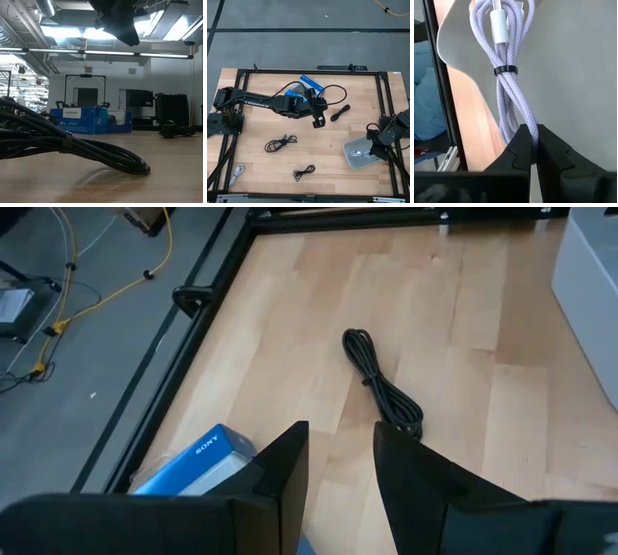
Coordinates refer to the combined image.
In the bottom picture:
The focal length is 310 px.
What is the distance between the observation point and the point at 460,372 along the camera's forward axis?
0.32 metres

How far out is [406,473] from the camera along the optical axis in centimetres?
7.5

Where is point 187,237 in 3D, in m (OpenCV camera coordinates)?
(-0.921, -1.088, 2.303)

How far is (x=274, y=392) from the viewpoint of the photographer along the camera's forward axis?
38.6cm

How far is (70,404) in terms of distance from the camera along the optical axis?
1831 millimetres

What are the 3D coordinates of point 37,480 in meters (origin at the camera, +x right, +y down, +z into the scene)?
(-1.428, 0.504, 1.614)

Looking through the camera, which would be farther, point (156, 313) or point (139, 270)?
point (139, 270)

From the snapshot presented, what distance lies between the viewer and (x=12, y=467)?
1.72 meters

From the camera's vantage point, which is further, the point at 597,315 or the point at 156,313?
the point at 156,313

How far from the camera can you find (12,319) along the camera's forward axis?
88.69 inches

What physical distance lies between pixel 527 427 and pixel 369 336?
177 mm

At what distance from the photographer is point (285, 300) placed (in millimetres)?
452

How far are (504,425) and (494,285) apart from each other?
168 mm

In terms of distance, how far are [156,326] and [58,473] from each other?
3.088 feet

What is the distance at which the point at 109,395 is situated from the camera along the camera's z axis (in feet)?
5.78

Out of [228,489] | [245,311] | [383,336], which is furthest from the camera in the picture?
[245,311]

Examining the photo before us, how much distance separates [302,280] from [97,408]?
1.78 m
